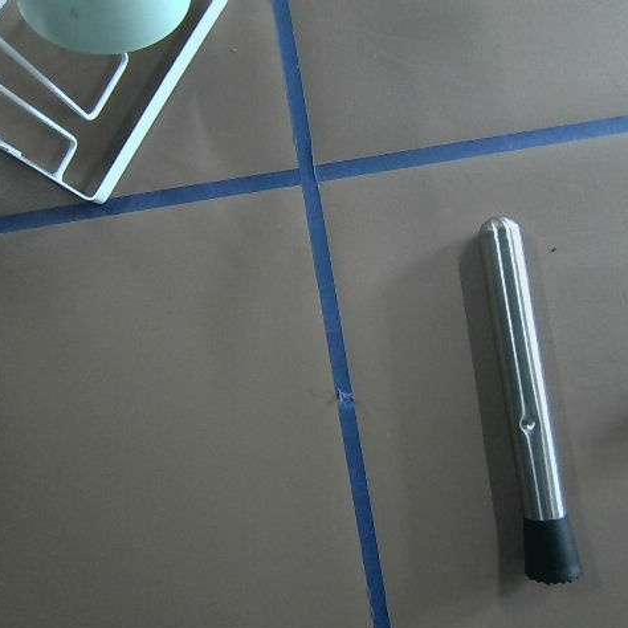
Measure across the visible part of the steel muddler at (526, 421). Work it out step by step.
Real size ≈ 20.8 cm
Opposite edges: (491, 219), (555, 583)
Size in pixels = √((555 - 491)² + (583 - 219)²) = 370 px
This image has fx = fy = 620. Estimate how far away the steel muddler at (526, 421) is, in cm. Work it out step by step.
Depth = focal length × real size / size in pixels = 620 × 20.8 / 370 = 34.9 cm
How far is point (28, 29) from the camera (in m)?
0.36
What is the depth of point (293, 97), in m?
0.36
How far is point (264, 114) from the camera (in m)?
0.36
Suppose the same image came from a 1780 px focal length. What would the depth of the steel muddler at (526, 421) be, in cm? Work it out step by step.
Depth = focal length × real size / size in pixels = 1780 × 20.8 / 370 = 100.1 cm
